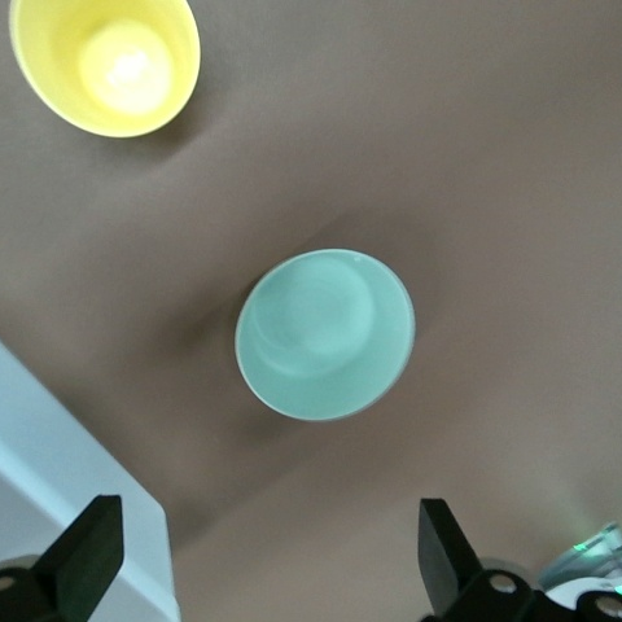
In the eye-in-hand camera, the up/down gap between the gripper's aim and the cup at pixel (114, 65) is 19.3 cm up.
In the pointing direction, the distance still to close between the jaws and the cup at pixel (114, 65) is 13.4 cm.
The distance separating the mint-green bowl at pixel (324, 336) from the fingertips is 21.2 cm.
Centering the tool tip on the cup at pixel (114, 65) calls for a sideways translation of 9.7 cm left.
